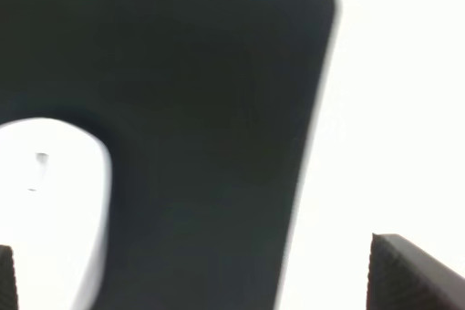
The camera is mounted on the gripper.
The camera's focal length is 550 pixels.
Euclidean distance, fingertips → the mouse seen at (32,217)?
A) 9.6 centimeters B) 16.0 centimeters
B

